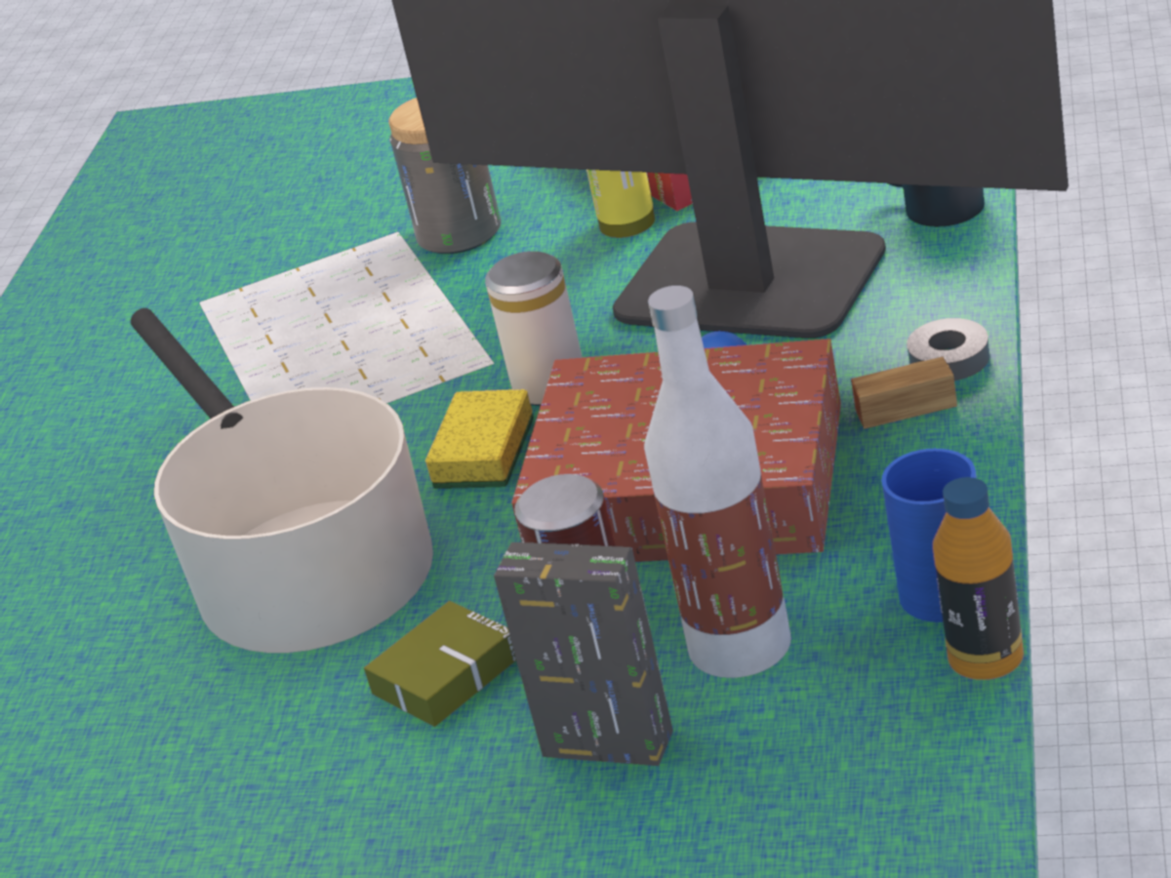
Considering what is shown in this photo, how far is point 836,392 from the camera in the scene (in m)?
1.932

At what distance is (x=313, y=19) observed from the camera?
519.5 centimetres

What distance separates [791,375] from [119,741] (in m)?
0.600

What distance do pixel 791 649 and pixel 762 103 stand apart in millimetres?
540

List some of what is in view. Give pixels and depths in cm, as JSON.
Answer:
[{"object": "bottle", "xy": [977, 584], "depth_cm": 159.4}, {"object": "jar", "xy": [441, 190], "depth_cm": 224.8}]

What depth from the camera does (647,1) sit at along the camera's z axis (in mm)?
2006

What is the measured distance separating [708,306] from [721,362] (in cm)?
19.1

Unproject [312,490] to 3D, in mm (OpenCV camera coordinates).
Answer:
(-229, 43, 1966)

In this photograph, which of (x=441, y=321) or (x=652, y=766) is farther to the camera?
(x=441, y=321)

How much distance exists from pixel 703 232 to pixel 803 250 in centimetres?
11.3

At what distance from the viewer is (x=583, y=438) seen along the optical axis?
1.867 m

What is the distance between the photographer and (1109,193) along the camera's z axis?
3.927 metres

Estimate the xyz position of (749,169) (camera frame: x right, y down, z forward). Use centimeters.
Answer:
(14.4, -23.6, 204.7)

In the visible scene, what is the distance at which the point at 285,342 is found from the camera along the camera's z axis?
7.263 feet

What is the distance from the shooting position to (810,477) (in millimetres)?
1766

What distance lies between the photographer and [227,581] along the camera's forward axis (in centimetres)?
179.0

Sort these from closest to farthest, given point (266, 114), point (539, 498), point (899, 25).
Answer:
point (539, 498) → point (899, 25) → point (266, 114)

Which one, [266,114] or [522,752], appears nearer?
[522,752]
